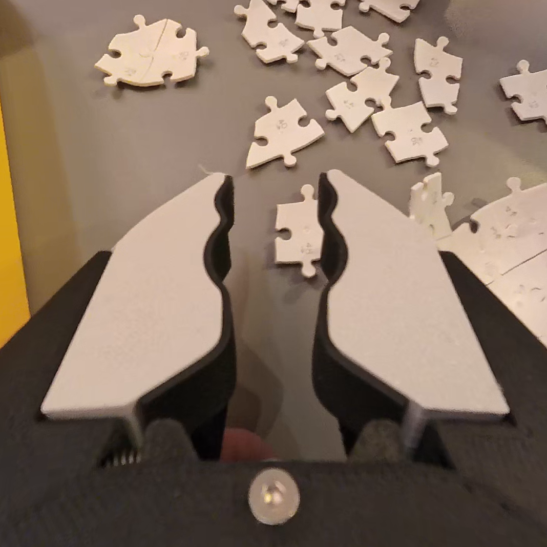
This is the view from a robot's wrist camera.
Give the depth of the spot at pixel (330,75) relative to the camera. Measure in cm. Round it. 19 centimetres
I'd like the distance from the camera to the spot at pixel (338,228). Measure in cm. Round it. 10 centimetres
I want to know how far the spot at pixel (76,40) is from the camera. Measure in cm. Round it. 19 centimetres
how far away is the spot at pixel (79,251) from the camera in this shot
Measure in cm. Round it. 17 centimetres
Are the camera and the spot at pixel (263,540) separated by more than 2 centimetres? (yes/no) yes
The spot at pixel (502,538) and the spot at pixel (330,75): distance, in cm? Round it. 19 centimetres
